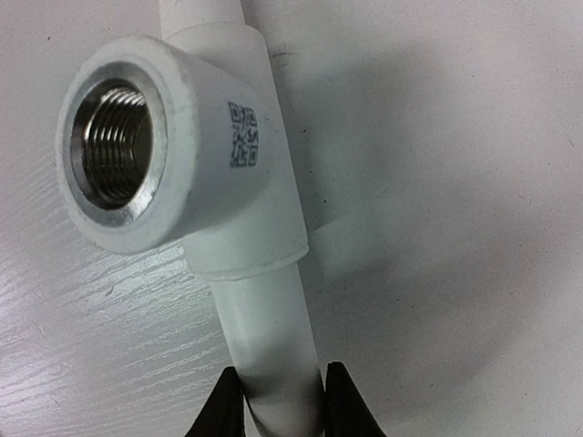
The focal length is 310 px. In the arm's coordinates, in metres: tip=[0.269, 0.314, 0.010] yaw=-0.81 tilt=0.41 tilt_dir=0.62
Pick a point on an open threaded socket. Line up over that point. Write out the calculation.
Open threaded socket: pixel (114, 146)
Going straight down, the gripper lands at: (291, 376)
Error right in the image ≈ -0.038 m
Error up in the image ≈ 0.068 m
Image right, in the arm's axes = (cos(yaw), sin(yaw)) = (cos(-0.81), sin(-0.81)) = (0.689, -0.724)
Image up, in the arm's axes = (-sin(yaw), cos(yaw)) = (0.724, 0.689)
Move = error right × image right + error up × image up = -0.038 × (0.689, -0.724) + 0.068 × (0.724, 0.689) = (0.023, 0.074) m
Target = tip + move = (0.269, 0.314) + (0.023, 0.074) = (0.292, 0.388) m
Length of the move = √(0.023² + 0.074²) = 0.077 m
Lined up already (within 0.02 m)? 0.077 ≥ 0.02, so no
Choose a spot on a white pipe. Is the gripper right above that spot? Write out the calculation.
White pipe: pixel (270, 337)
Going straight down, the gripper lands at: (291, 376)
Error right in the image ≈ -0.007 m
Error up in the image ≈ 0.020 m
Image right, in the arm's axes = (cos(yaw), sin(yaw)) = (cos(-0.81), sin(-0.81)) = (0.689, -0.724)
Image up, in the arm's axes = (-sin(yaw), cos(yaw)) = (0.724, 0.689)
Move = error right × image right + error up × image up = -0.007 × (0.689, -0.724) + 0.020 × (0.724, 0.689) = (0.010, 0.019) m
Target = tip + move = (0.269, 0.314) + (0.010, 0.019) = (0.279, 0.333) m
Length of the move = √(0.010² + 0.019²) = 0.021 m
Lined up (within 0.02 m)? 0.021 ≥ 0.02, so no
